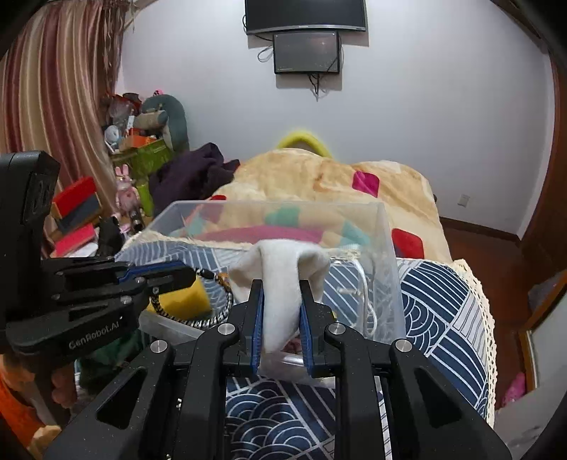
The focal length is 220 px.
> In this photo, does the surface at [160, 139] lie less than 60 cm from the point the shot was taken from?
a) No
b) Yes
a
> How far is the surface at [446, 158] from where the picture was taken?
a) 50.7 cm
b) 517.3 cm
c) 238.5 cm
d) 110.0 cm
d
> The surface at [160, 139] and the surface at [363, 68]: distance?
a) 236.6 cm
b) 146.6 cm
b
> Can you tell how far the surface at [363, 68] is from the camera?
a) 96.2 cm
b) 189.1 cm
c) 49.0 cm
a
